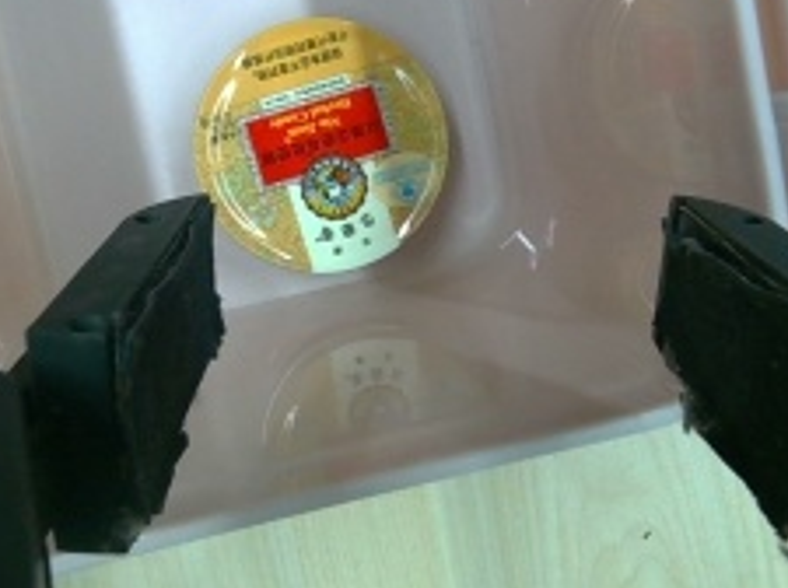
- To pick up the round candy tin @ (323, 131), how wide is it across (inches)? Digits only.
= 2.7
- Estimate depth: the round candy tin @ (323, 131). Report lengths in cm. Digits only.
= 20.7
